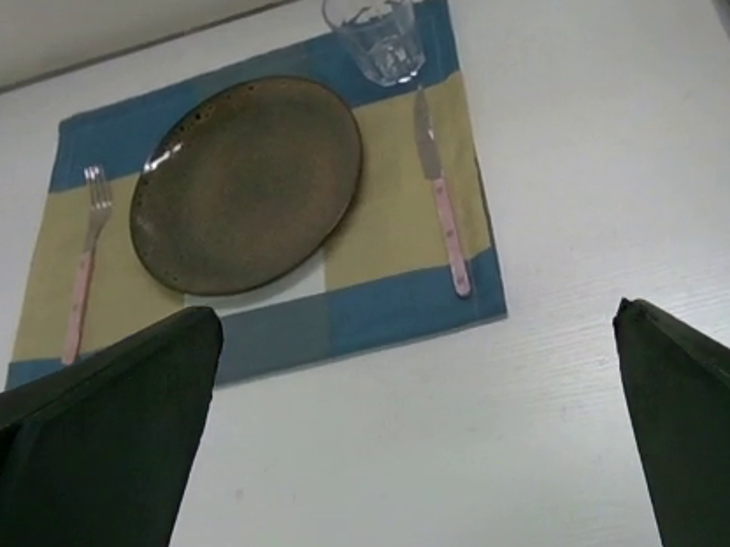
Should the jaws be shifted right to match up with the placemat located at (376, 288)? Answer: No
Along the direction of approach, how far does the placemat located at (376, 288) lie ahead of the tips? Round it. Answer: 25 centimetres
